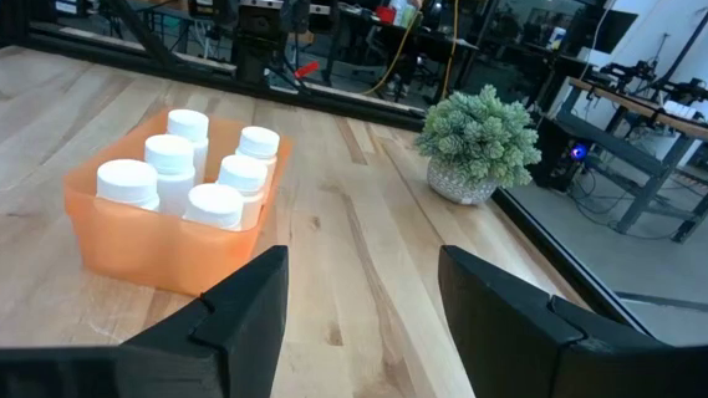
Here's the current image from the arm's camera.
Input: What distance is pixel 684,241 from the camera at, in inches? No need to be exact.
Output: ~117 inches
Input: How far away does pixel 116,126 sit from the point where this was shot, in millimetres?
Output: ~466 millimetres
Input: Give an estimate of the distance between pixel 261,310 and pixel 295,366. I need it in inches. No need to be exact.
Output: ~8 inches
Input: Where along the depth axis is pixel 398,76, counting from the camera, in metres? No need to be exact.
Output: ~3.53 metres
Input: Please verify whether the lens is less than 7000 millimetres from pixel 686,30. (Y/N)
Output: Y
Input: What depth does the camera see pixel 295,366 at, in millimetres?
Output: ~258 millimetres
